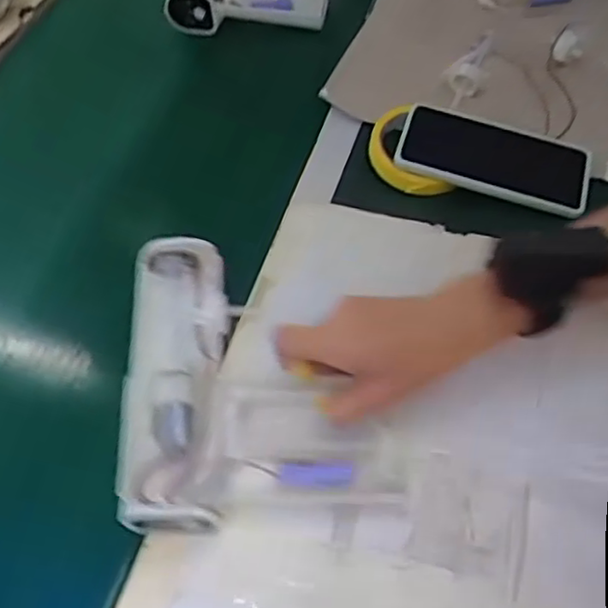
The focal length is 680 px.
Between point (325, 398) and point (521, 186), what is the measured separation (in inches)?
10.82

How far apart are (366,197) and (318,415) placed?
228 millimetres

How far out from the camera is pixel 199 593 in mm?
433

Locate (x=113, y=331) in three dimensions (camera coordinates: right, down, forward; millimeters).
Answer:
(-639, 93, 2290)

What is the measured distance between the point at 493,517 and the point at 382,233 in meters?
0.253

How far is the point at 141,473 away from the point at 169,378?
0.065 metres

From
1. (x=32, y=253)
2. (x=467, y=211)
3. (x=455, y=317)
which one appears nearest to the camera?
(x=455, y=317)

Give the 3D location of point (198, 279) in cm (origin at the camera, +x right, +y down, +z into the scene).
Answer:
(-8.2, -1.9, 53.2)

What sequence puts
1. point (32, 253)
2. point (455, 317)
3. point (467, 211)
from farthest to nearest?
point (32, 253) > point (467, 211) > point (455, 317)

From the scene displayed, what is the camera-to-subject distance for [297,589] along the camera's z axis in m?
0.430

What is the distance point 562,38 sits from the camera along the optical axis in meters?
0.681

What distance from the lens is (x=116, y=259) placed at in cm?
210.1

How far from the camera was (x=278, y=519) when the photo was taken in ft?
1.463

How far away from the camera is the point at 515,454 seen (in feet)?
1.508

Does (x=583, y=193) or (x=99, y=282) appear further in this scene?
(x=99, y=282)

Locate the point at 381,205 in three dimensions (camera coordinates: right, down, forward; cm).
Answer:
(6.8, -8.7, 60.4)

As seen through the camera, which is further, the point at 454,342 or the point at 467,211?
the point at 467,211

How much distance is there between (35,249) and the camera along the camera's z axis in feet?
6.601

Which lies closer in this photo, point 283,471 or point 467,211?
point 283,471

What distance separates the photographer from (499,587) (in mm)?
423

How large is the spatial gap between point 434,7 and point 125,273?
4.907 ft

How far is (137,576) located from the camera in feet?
1.449

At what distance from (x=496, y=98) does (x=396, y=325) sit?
0.357 m
